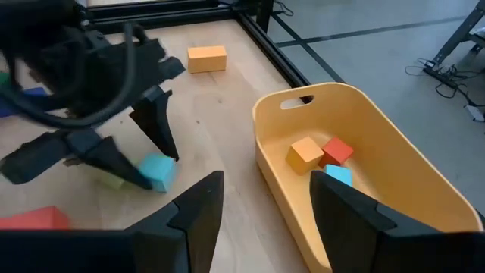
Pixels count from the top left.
**Would it be wrong to say the gripper is to the left of the orange cube at (305, 152) in the wrist camera image?**
no

**Would a sideways shift to the camera's right take the gripper toward or away from the red cube at (336, 150)?**
toward

**If the camera wanted to lean toward the red cube at (336, 150), which way would it lean, right or left?**
right

